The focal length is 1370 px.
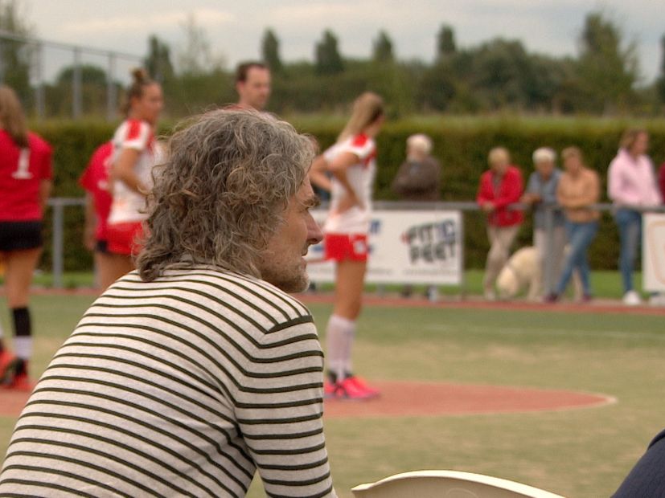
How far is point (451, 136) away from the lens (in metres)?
25.5

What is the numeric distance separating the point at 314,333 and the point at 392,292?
53.1ft

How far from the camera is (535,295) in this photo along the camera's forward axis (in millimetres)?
17500

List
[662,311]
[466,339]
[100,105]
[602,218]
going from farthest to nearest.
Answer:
[100,105] > [602,218] > [662,311] > [466,339]

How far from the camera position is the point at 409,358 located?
1140cm

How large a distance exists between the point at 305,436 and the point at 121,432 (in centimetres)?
34

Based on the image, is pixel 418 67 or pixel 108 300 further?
pixel 418 67

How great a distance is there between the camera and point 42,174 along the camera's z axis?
364 inches

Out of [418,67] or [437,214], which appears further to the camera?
[418,67]

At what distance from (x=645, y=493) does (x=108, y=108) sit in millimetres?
28121

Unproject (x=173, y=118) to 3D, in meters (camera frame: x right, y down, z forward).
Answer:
(-3.49, -2.86, 29.96)

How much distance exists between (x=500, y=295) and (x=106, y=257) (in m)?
10.1

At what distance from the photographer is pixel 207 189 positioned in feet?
8.91

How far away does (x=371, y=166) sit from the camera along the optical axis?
8.91 meters

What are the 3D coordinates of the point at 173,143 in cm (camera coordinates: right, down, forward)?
(-33, -22, 280)

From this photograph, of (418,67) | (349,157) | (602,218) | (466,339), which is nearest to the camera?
(349,157)

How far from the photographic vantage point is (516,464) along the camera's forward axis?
644 cm

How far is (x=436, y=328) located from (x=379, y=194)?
1151 centimetres

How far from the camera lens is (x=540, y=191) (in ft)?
59.2

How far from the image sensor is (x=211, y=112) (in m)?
2.90

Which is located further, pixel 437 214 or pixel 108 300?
pixel 437 214

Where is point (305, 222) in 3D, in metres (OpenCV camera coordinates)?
(-0.06, -0.05, 2.87)

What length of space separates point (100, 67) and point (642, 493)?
29.7 m
